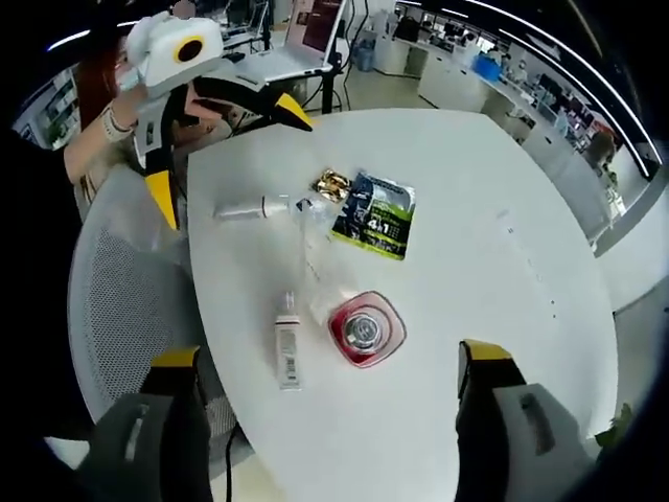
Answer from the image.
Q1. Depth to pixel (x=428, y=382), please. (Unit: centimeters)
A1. 23.5 centimeters

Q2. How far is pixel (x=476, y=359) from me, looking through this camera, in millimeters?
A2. 73 millimeters

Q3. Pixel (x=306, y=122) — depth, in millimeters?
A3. 193 millimeters

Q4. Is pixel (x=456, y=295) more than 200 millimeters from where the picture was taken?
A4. yes

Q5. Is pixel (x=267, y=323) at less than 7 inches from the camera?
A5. no

